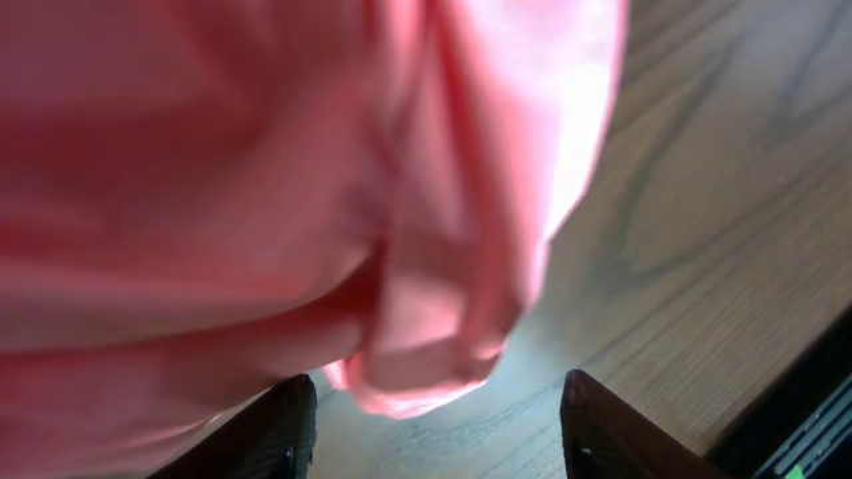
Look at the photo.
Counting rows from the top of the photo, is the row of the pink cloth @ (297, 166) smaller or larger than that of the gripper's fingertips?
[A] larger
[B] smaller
[B]
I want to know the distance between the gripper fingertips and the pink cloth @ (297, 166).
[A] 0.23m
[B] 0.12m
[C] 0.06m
[C]
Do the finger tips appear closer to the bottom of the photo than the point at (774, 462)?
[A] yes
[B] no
[B]
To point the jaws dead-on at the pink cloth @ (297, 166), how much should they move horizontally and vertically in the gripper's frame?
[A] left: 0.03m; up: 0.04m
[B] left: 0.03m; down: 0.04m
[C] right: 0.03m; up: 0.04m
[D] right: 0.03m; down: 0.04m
[A]
